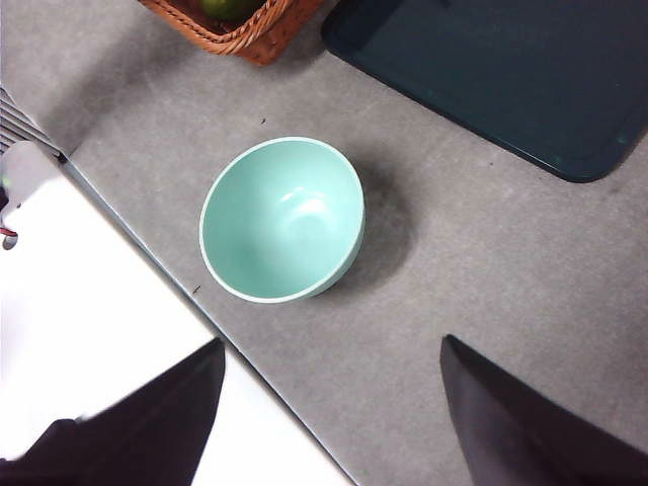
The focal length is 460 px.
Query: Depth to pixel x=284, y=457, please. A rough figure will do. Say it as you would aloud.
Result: Thirty-one centimetres.
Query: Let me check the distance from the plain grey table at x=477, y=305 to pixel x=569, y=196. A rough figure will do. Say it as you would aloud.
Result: Ten centimetres.
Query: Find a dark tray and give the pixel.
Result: x=525, y=71
